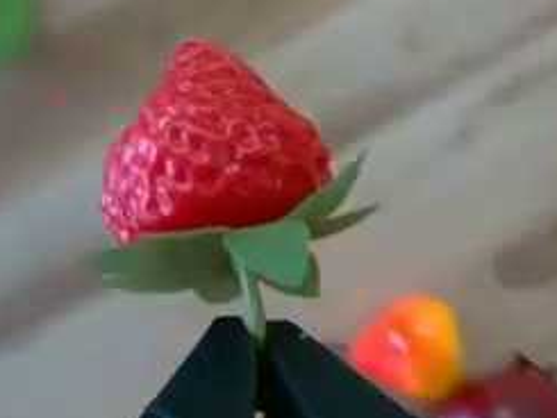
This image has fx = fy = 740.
distance camera the red strawberry located at (x=212, y=146)
Measure in centimeters. Tell me briefly.
=> Close to 9.5 cm.
distance camera the surface at (x=158, y=280)
Measure in centimeters. Tell me briefly.
=> Close to 10.1 cm.
distance camera the surface at (x=158, y=162)
Measure in centimeters. Tell me briefly.
=> Close to 9.5 cm.
distance camera the surface at (x=376, y=144)
Measure in centimeters. Tell me briefly.
=> Close to 26.0 cm.
distance camera the surface at (x=112, y=321)
Measure in centimeters. Tell me briefly.
=> Close to 25.0 cm.
